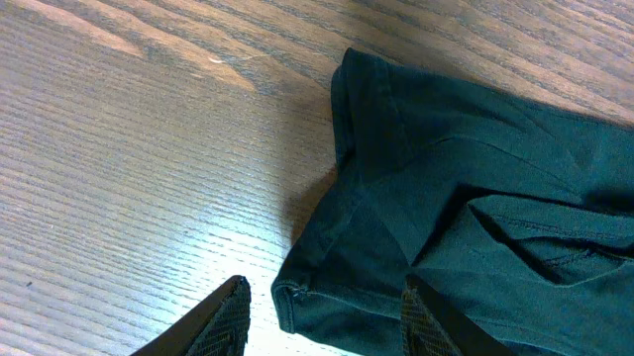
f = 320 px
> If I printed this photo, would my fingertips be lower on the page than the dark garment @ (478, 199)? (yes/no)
Yes.
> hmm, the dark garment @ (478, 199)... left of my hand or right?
For the dark garment @ (478, 199), it's right.
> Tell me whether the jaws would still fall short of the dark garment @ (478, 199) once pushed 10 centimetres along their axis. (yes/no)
No.
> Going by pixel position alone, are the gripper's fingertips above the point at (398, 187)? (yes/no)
No.
